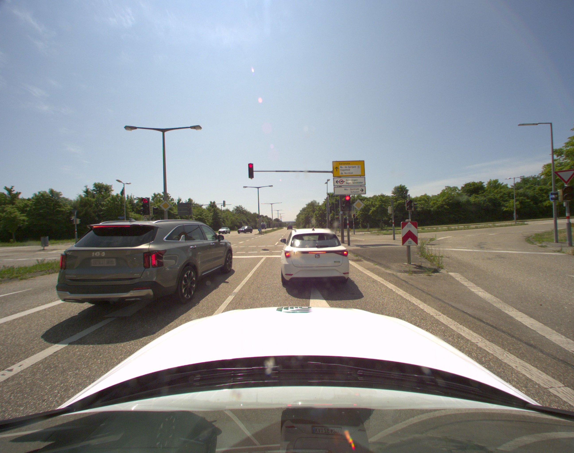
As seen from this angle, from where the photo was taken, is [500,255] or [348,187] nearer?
[500,255]

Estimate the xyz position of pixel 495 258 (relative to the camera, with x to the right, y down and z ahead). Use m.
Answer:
(8.01, 1.30, 8.41)

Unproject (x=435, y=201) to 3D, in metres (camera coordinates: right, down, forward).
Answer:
(37.83, -6.06, 56.15)

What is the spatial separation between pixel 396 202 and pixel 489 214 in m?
25.9

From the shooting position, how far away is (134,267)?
11.6 feet

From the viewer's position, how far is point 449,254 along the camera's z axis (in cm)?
963

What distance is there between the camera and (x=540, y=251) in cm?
1010

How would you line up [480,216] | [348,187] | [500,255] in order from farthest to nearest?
[480,216] > [348,187] > [500,255]

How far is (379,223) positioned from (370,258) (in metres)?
53.0

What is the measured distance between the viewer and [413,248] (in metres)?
11.7

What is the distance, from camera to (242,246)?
1643cm

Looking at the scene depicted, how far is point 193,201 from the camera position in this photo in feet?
251

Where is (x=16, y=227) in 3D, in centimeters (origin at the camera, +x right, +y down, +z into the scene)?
(-4619, 34, 3621)

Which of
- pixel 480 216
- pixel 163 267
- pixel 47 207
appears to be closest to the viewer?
pixel 163 267

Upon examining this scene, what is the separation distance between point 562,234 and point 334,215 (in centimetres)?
4365

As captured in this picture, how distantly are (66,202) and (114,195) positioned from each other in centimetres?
776

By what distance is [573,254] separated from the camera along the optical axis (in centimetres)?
886

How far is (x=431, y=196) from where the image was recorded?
69.8 metres

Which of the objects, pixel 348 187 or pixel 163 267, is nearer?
pixel 163 267

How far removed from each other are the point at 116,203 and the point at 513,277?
60.0m

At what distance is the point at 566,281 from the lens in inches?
200

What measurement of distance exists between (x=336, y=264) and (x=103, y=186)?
70.1 meters

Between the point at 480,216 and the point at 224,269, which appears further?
the point at 480,216
